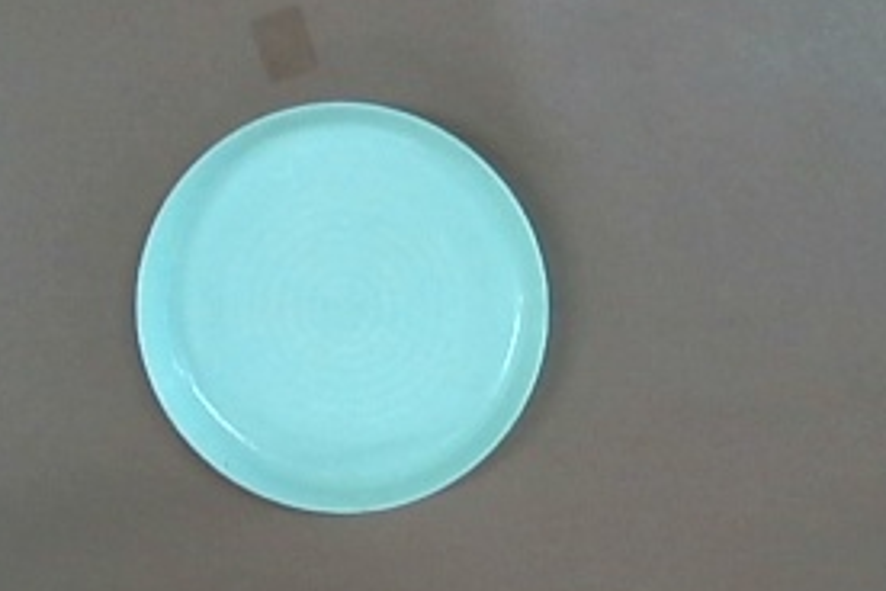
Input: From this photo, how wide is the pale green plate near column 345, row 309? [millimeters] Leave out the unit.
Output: 188
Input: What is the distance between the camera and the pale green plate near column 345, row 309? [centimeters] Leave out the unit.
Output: 57.4
